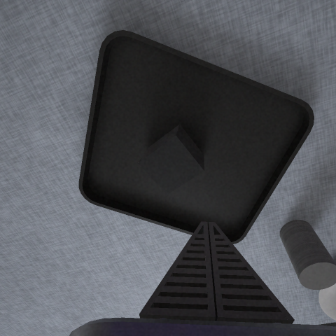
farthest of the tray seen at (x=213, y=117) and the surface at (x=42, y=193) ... the surface at (x=42, y=193)
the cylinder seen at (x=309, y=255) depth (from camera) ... 22.4 centimeters
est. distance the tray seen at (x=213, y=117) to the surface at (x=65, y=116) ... 15.9 centimeters
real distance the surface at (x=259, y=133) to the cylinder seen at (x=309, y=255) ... 13.9 centimeters
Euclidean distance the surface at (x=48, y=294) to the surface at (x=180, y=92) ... 39.9 centimeters
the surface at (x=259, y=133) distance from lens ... 22.9 centimeters
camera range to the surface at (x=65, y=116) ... 25.5 centimeters
